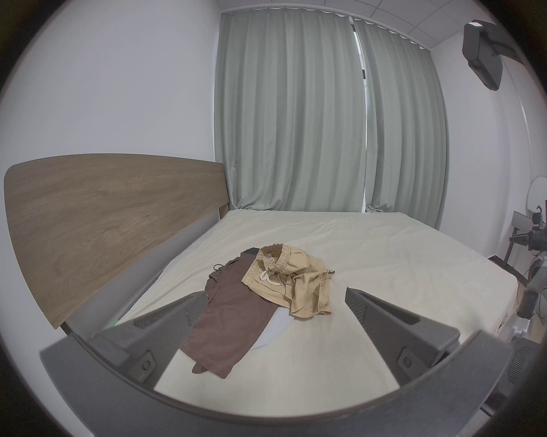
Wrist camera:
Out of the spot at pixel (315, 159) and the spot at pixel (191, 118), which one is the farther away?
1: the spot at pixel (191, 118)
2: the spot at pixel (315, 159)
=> 2: the spot at pixel (315, 159)
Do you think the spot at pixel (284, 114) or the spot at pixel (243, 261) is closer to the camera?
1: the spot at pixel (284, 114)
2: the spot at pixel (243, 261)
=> 2: the spot at pixel (243, 261)
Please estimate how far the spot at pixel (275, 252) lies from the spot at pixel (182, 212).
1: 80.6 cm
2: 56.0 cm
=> 2: 56.0 cm
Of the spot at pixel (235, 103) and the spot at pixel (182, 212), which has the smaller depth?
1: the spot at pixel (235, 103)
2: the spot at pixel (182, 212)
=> 2: the spot at pixel (182, 212)
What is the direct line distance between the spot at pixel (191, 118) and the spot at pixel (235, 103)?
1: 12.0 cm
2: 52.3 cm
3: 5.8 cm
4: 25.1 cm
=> 2: 52.3 cm
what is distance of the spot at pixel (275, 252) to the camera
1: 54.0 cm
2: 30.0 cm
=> 1: 54.0 cm
